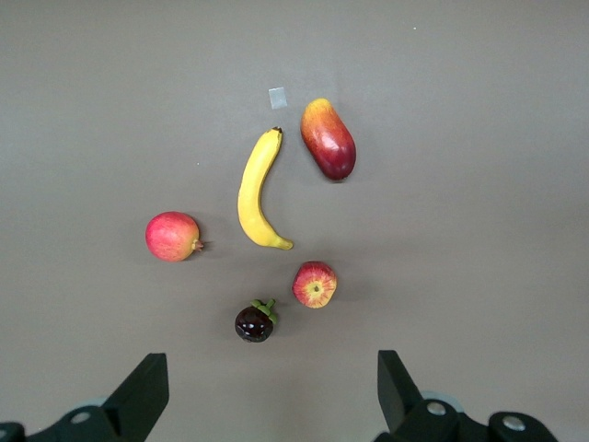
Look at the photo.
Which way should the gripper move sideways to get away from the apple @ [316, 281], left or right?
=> left
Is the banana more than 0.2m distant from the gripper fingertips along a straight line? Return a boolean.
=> True
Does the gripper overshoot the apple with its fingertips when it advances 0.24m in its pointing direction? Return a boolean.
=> False
